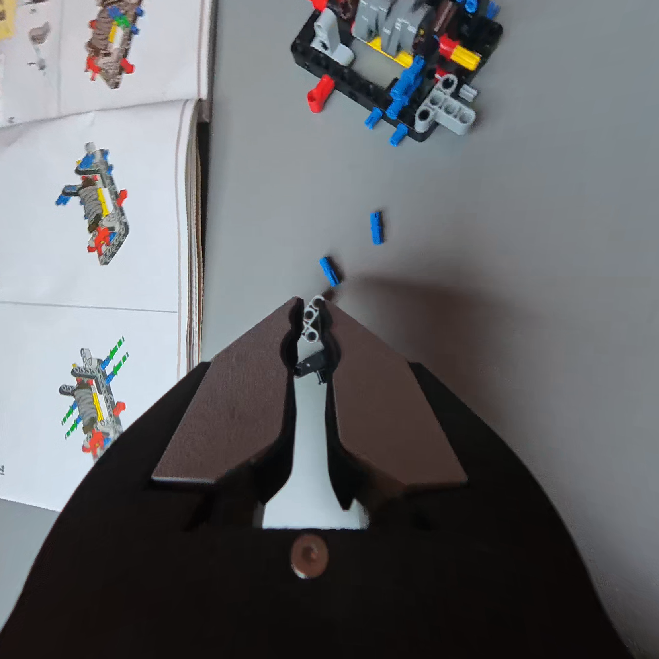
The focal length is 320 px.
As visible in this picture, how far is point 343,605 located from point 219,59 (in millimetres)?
257

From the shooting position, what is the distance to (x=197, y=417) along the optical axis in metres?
0.076

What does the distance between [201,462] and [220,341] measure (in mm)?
129

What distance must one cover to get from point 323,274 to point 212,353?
8.2 cm

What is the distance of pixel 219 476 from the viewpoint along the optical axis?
63 mm

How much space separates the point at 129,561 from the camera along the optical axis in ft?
0.161

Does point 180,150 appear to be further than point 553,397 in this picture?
Yes

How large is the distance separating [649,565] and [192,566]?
7.69 inches

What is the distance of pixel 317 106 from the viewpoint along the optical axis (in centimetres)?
17.0

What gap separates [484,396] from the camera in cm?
15.8

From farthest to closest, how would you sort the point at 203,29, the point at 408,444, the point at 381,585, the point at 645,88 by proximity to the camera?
the point at 203,29 > the point at 645,88 > the point at 408,444 > the point at 381,585

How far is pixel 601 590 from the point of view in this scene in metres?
0.147

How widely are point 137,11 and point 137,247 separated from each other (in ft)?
0.489

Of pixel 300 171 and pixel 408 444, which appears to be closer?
pixel 408 444

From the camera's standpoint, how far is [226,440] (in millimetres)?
71

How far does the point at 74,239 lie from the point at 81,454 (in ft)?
0.471

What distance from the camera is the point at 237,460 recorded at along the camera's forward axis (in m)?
0.067

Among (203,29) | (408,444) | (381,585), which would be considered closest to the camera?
(381,585)

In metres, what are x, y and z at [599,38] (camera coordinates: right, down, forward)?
(0.119, -0.128, 0.150)

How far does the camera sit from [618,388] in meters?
0.147

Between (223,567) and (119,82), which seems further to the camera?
(119,82)

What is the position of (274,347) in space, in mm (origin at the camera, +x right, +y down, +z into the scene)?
(-18, 6, 100)

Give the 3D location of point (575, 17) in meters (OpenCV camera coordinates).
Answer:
(0.110, -0.140, 0.153)
